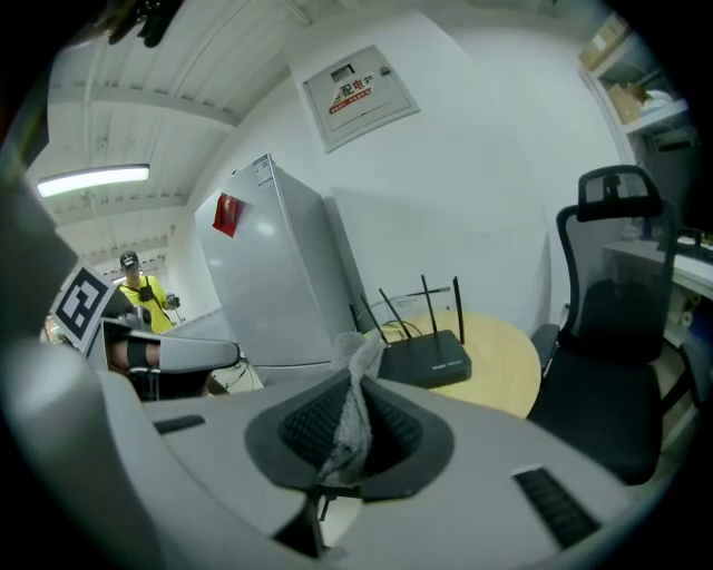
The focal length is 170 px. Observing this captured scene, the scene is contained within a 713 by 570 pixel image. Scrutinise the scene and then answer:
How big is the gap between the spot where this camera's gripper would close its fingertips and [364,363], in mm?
14

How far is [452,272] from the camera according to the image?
2.243 feet

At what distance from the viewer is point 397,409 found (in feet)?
0.226

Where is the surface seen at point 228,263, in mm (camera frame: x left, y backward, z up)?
(548, -629, 84)

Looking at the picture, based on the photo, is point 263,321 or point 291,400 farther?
point 263,321

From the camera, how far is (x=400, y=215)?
0.703 meters

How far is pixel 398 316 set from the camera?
515 mm

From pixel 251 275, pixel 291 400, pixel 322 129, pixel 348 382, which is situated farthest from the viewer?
pixel 322 129

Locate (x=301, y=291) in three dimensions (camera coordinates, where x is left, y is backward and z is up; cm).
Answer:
(19.5, -59.3, -3.1)

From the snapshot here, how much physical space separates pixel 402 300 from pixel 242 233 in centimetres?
76.3

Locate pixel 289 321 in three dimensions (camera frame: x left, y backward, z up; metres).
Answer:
(0.262, -0.633, -0.154)

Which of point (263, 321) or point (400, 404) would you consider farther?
point (263, 321)

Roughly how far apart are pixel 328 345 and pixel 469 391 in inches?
19.38

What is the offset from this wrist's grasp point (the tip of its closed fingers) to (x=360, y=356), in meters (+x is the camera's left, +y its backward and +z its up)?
(-0.011, -0.004, 0.002)

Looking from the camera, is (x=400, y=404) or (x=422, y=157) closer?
(x=400, y=404)

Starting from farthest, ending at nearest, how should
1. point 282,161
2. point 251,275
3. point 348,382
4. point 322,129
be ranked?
point 282,161 > point 322,129 > point 251,275 > point 348,382

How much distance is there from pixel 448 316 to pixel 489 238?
377 mm

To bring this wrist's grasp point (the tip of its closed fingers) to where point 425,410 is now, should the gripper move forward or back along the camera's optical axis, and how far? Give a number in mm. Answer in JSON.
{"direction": "back", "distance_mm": 44}

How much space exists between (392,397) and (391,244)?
730 millimetres

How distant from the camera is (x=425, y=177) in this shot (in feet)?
2.035

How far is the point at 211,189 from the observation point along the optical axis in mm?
1324

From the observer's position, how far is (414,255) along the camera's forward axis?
0.728m

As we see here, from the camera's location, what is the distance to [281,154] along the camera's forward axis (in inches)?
33.61

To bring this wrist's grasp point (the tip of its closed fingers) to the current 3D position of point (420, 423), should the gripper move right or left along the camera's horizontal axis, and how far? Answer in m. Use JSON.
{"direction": "right", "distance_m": 0.033}

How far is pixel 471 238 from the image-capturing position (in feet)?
2.027

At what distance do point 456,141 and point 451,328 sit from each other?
2.518 ft

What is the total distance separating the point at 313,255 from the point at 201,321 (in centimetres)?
69.9
